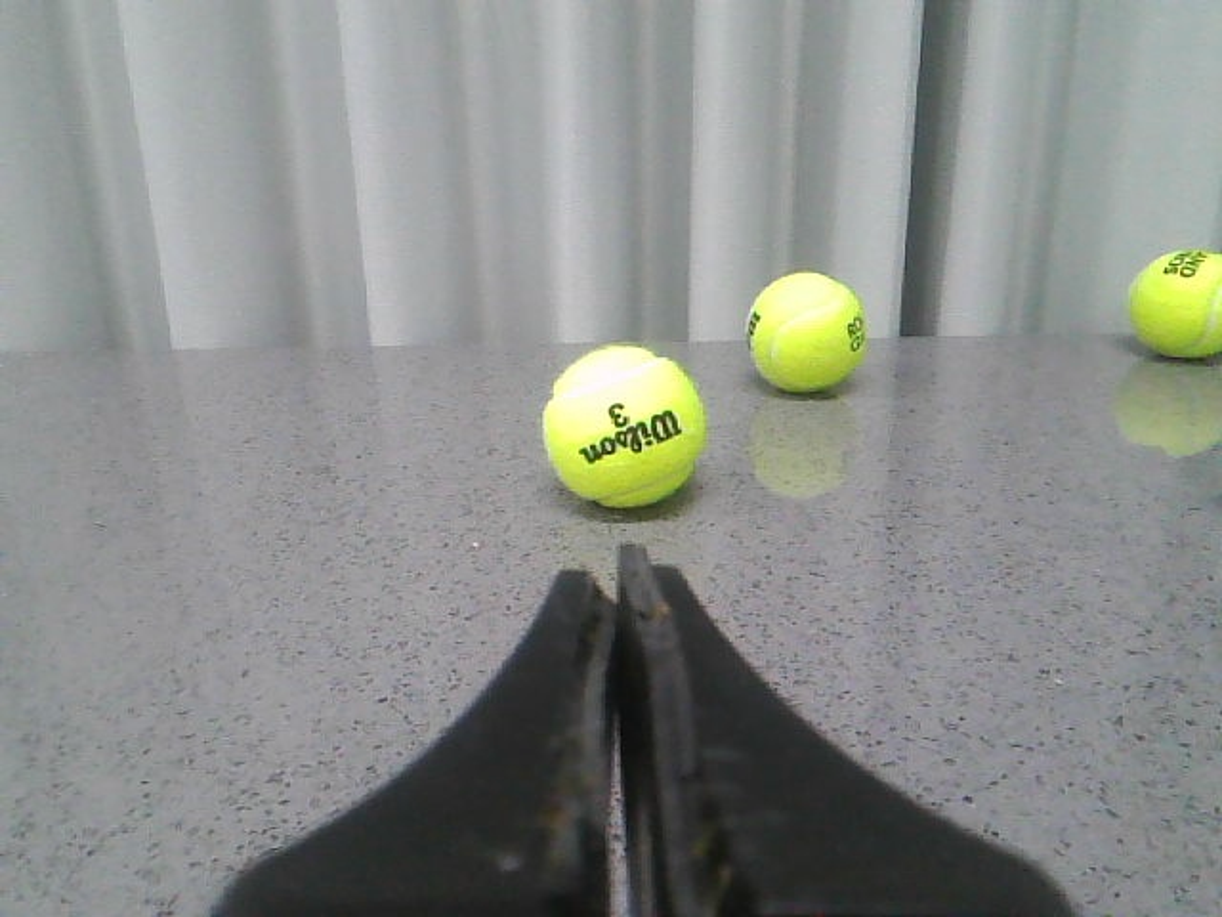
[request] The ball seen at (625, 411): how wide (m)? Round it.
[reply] About 0.06 m across.
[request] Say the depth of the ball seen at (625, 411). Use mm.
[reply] It's about 359 mm away.
